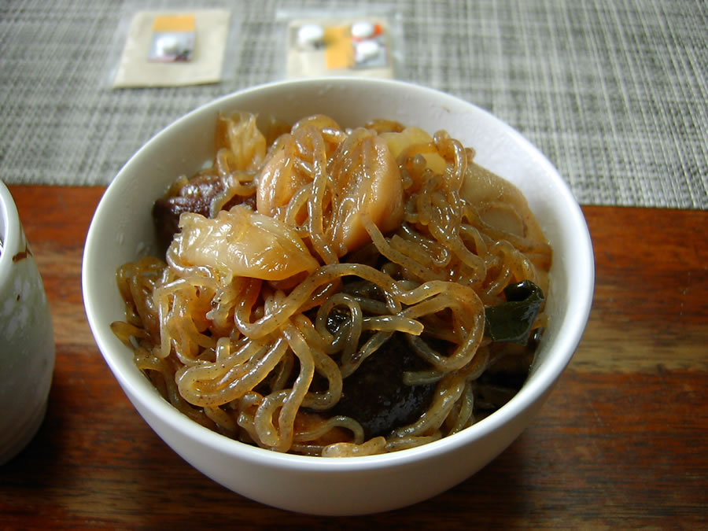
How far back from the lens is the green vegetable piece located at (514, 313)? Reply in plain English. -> Its depth is about 9.6 inches.
